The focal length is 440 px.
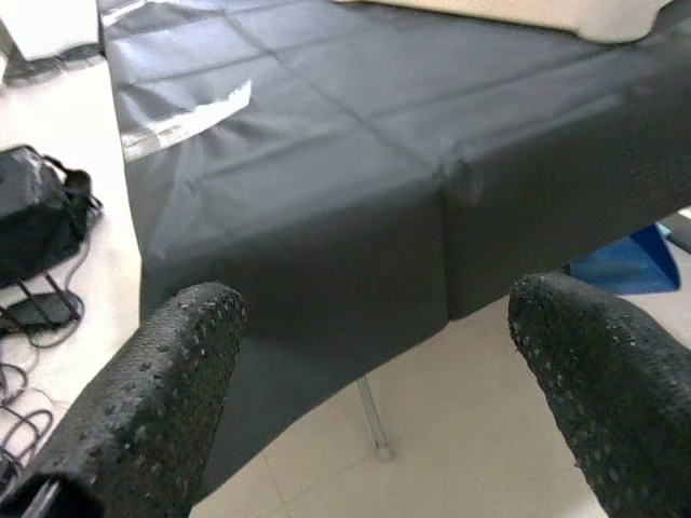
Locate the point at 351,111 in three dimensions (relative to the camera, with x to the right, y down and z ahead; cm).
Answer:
(0.3, -10.9, 32.3)

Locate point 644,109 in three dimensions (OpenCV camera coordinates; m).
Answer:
(0.202, -0.102, 0.294)

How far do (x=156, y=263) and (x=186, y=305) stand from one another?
0.547ft

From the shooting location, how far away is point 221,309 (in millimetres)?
87

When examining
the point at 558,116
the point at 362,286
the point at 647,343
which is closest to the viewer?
the point at 647,343

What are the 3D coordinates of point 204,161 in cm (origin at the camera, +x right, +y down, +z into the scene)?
(-9.7, -6.7, 29.8)

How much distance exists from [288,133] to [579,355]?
270 millimetres

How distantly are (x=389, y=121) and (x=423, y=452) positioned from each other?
2.332 ft

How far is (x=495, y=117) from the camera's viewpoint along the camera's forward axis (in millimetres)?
297

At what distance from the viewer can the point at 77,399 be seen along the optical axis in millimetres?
61

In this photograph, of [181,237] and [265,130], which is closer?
[181,237]

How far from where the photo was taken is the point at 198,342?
7.5 centimetres

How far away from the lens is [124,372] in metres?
0.063

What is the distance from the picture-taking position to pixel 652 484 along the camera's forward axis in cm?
6.0

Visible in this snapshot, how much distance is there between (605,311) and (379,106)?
0.277 metres

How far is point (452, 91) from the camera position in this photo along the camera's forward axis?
1.076 ft

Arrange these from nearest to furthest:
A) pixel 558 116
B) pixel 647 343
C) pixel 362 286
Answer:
pixel 647 343 < pixel 362 286 < pixel 558 116

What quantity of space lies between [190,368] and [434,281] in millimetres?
199

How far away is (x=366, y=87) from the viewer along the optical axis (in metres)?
0.348

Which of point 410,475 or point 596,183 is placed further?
point 410,475

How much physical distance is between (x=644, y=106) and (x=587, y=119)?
0.047 metres

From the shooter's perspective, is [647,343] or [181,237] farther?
[181,237]

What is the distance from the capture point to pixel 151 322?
3.00 inches
